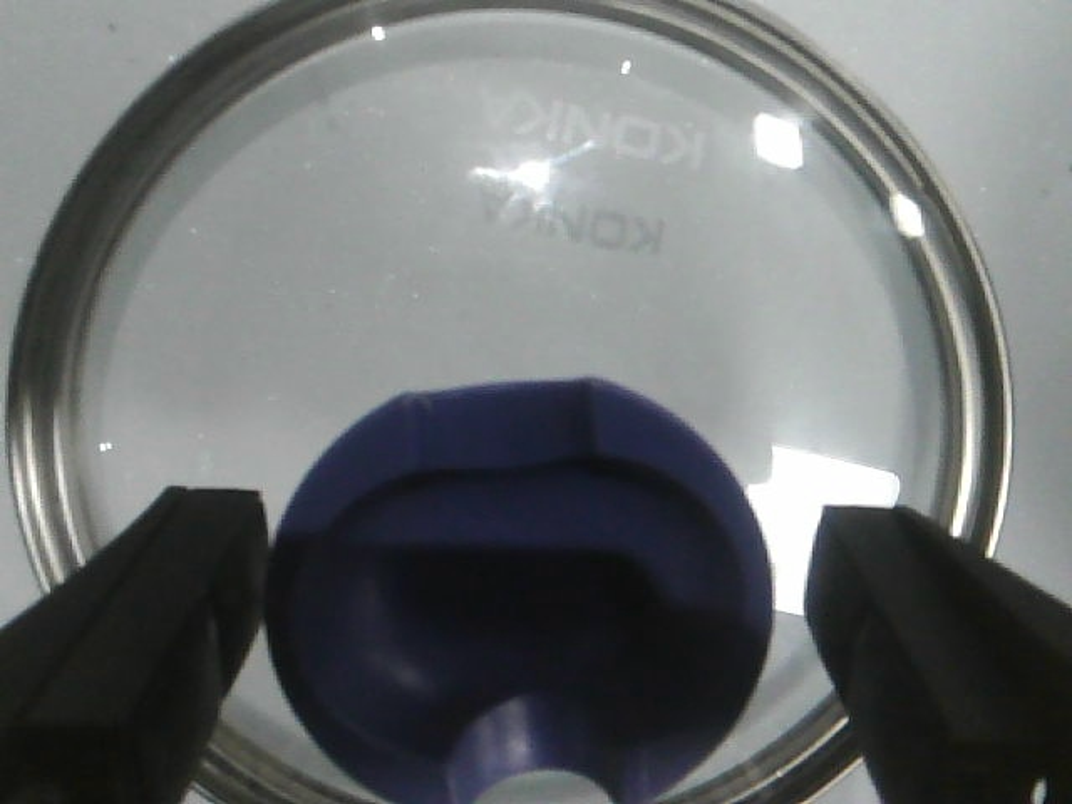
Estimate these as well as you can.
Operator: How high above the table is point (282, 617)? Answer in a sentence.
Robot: Point (282, 617) is 60 millimeters above the table.
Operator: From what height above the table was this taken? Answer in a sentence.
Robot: The lens's height over the table is 153 millimeters.
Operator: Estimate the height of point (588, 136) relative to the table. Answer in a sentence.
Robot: Measured up from the table, point (588, 136) is at 0 millimeters.
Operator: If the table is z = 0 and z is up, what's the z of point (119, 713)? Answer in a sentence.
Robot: Point (119, 713) is 91 millimeters above the table.
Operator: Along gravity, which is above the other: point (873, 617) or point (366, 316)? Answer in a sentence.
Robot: The one that's higher is point (873, 617).
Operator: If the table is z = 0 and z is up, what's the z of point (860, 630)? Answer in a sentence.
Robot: Point (860, 630) is 71 millimeters above the table.
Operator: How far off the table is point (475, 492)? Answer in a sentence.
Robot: Measured up from the table, point (475, 492) is at 55 millimeters.
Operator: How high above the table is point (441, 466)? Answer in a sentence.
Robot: Point (441, 466) is 57 millimeters above the table.
